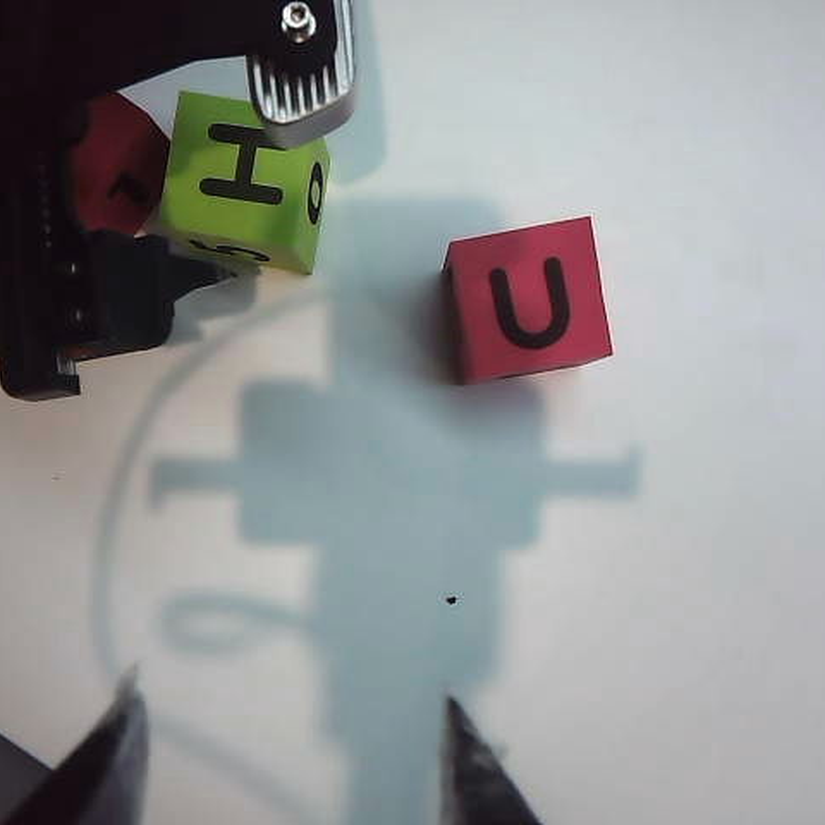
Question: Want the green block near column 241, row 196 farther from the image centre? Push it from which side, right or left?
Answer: right

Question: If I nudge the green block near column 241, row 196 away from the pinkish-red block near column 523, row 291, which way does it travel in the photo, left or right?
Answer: left

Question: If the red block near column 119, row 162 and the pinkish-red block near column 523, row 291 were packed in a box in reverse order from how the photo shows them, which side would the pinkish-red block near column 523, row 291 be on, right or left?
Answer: left

